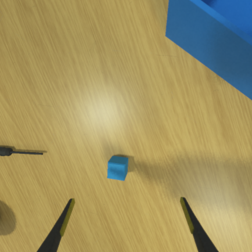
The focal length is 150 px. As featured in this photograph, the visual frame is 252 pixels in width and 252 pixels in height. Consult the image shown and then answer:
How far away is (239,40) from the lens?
0.264 ft

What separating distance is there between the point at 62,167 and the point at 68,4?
0.628 feet

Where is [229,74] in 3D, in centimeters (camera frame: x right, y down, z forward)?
(8.9, -4.5, 12.7)

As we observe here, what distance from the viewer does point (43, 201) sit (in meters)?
0.230

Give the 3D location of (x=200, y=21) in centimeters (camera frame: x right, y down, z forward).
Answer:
(4.5, -6.3, 8.9)

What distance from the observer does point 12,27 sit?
184 millimetres

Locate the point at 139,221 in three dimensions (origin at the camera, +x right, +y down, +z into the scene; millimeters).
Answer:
(18, 123, 203)

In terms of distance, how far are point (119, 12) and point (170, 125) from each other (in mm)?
129

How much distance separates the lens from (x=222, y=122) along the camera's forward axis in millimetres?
157

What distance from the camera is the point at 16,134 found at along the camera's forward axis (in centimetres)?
21.5

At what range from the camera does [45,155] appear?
0.213 meters

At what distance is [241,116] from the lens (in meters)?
0.151

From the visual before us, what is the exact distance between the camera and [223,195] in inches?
6.78

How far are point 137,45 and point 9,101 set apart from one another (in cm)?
17.6

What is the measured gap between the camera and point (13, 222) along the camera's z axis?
0.251m
